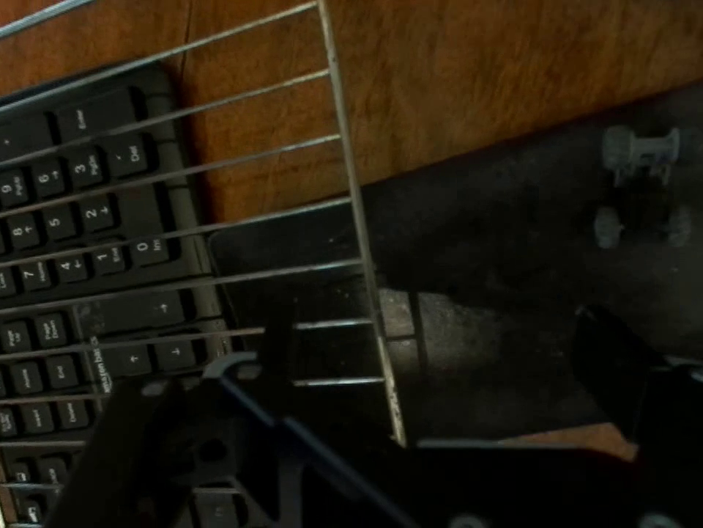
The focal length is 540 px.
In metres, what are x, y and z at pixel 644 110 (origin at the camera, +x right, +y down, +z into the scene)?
(0.092, -0.048, 0.172)

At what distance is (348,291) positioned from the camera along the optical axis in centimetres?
20.8

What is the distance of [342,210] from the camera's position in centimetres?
20.5

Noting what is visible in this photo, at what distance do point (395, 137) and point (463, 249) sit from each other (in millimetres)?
51

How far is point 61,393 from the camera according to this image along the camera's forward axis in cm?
24.0

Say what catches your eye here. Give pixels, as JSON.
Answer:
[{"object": "metal wire rack", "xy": [340, 138]}]

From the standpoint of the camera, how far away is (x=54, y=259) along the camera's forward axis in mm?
233

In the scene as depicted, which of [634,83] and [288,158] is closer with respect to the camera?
[634,83]

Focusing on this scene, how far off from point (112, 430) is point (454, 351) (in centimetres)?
13.2

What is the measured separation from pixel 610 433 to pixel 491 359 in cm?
5.3

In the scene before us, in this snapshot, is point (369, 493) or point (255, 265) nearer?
point (369, 493)

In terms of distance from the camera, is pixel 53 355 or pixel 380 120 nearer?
pixel 380 120

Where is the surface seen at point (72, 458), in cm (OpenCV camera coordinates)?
(-13.0, 9.0, 24.4)

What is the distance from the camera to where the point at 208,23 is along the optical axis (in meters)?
0.219

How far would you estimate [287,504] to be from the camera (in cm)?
9.9

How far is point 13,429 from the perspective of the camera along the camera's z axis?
0.804 feet

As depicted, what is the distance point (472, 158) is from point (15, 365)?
21.9 cm

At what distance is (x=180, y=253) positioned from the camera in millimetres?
221
